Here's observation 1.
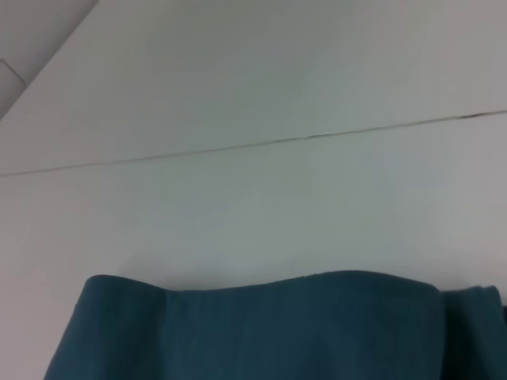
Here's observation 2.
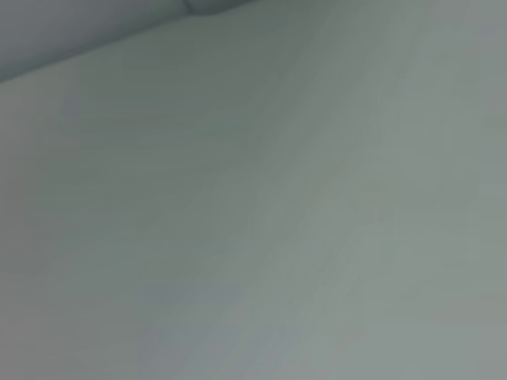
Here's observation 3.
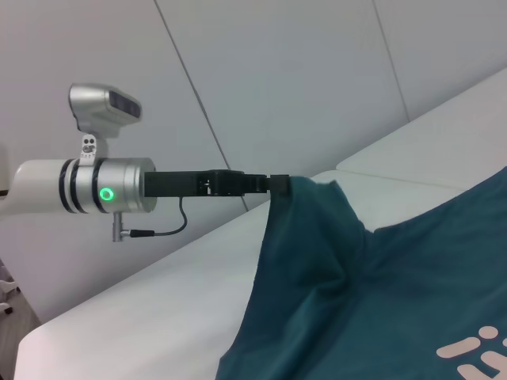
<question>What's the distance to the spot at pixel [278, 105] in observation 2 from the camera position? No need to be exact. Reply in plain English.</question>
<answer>Around 31 inches.</answer>
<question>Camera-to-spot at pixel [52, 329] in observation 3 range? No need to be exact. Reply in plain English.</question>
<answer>About 29 inches.</answer>
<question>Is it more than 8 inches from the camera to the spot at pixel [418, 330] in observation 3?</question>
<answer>Yes</answer>
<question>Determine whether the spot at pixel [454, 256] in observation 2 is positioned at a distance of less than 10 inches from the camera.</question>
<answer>No</answer>
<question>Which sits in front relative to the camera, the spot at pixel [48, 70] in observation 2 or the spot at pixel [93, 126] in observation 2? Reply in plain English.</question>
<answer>The spot at pixel [93, 126] in observation 2 sits closer.</answer>
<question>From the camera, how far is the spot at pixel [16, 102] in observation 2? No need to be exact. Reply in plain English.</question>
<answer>Roughly 43 inches from the viewpoint.</answer>
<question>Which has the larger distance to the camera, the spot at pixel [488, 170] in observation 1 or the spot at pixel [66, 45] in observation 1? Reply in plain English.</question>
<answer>The spot at pixel [66, 45] in observation 1 is farther.</answer>
